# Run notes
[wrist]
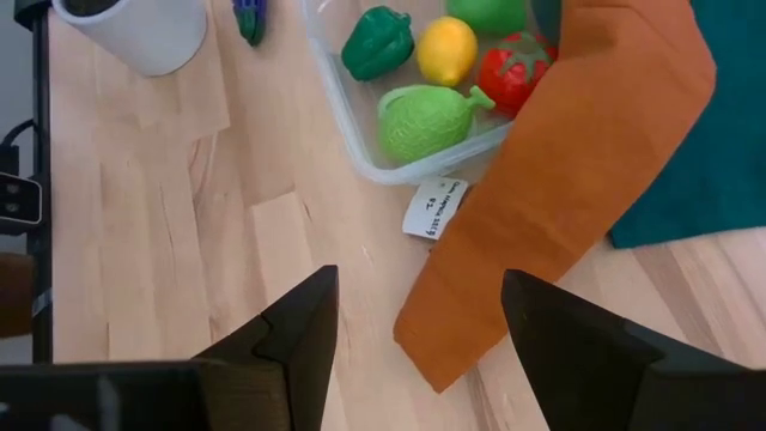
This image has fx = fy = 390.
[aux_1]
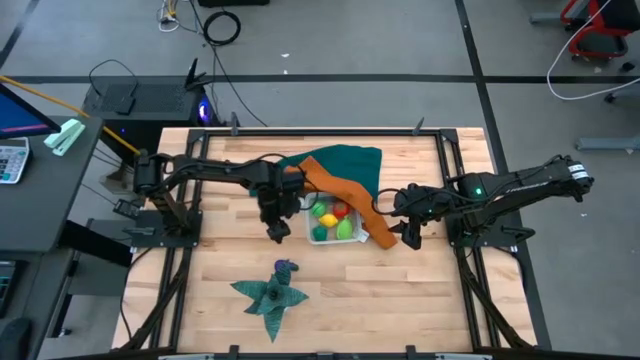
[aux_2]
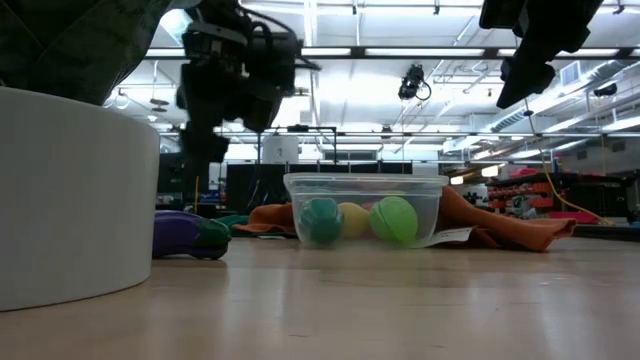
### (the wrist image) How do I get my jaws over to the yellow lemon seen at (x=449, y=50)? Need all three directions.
Right 37 mm, up 71 mm, forward 193 mm

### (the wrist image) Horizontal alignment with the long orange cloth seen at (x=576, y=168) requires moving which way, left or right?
Right

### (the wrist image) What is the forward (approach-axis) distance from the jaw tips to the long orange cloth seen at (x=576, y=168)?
103 mm

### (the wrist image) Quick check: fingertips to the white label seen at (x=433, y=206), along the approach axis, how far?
161 mm

